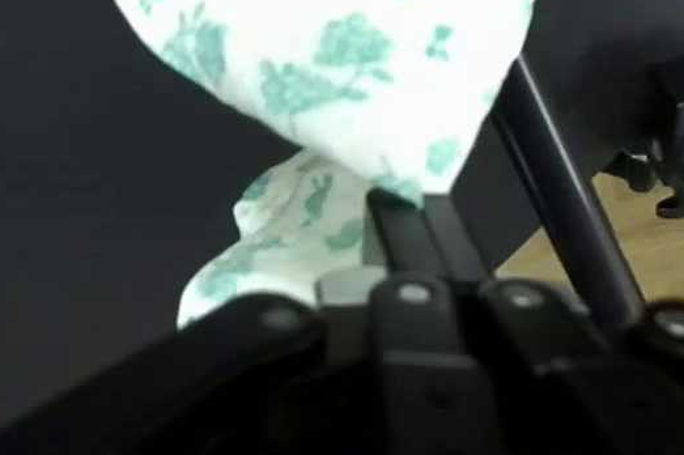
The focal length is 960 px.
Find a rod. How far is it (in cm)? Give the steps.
Location: (572, 198)
Edge pixels: (535, 212), (591, 184)
Span in pixels = √((591 - 535)² + (212 - 184)²) = 63 px
Real span ≈ 2.0 cm
Depth = focal length × real span / span in pixels = 960 × 2.0 / 63 = 30.5 cm
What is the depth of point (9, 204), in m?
0.557
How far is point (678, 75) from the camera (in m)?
0.523
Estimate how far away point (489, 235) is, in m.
0.610
